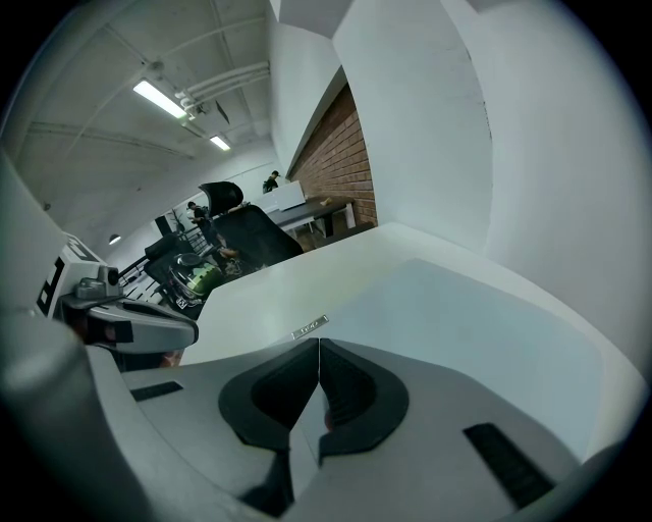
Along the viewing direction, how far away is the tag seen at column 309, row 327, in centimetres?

21 centimetres

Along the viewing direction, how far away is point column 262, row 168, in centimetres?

393 centimetres

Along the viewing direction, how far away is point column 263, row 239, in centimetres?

82 centimetres

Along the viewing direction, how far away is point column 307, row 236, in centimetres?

322 centimetres

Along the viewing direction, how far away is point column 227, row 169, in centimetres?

374 centimetres

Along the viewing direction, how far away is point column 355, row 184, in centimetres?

100 centimetres

